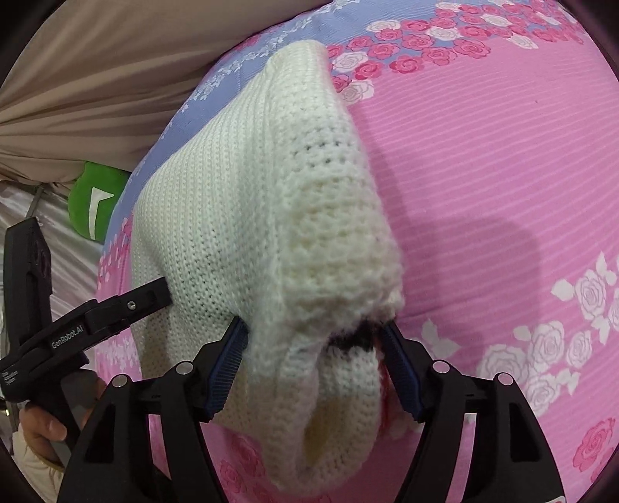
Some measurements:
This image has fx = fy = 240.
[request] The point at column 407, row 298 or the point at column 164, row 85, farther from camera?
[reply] The point at column 164, row 85.
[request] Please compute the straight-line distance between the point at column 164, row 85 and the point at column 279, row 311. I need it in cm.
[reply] 65.2 centimetres.
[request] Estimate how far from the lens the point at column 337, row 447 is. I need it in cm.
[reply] 8.8 centimetres.
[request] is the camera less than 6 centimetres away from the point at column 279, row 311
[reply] No.
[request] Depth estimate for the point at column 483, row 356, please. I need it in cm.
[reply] 8.4 centimetres.
